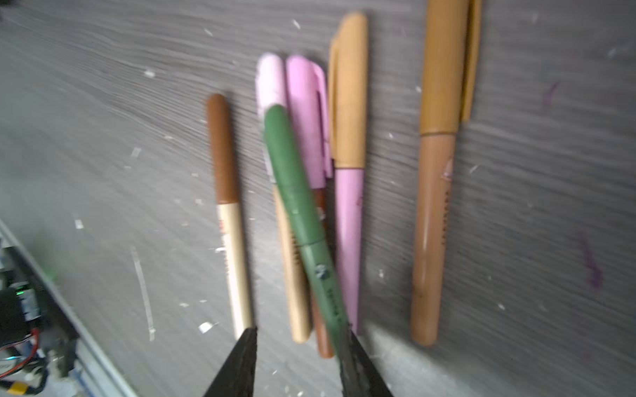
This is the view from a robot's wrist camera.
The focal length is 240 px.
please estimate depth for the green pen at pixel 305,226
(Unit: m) 0.102 m
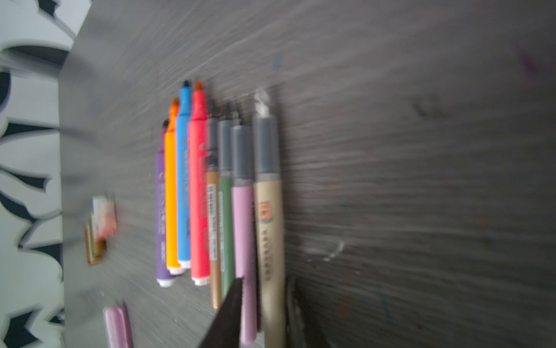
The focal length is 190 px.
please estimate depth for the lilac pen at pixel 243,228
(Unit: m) 0.102 m
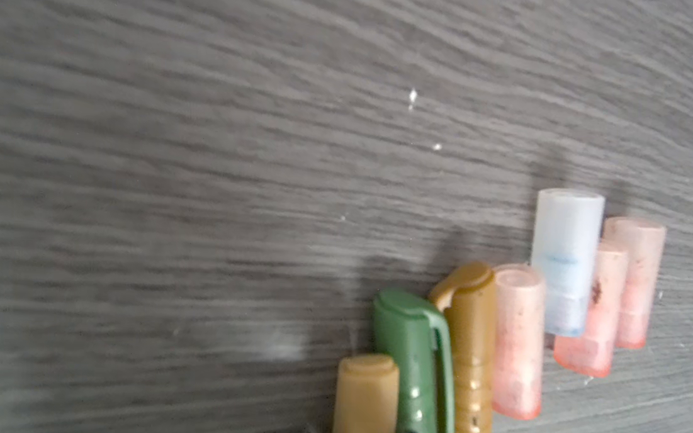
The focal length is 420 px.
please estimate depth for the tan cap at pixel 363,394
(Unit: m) 0.086 m
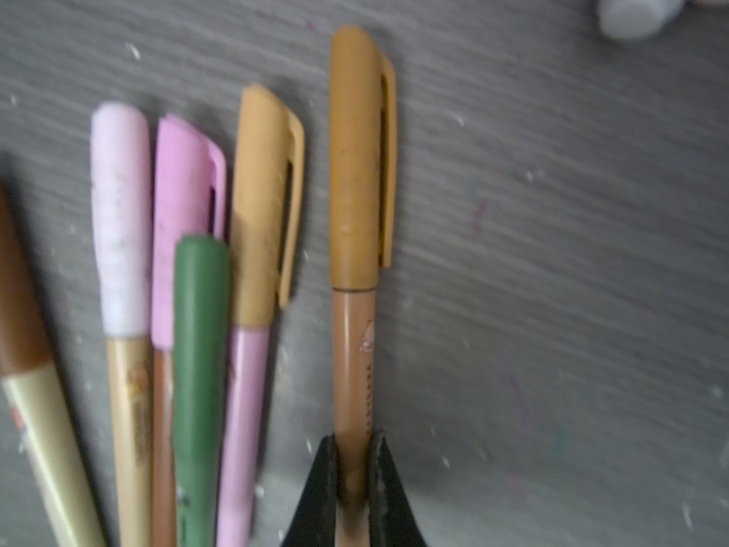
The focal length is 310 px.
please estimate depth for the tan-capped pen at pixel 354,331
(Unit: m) 0.080 m
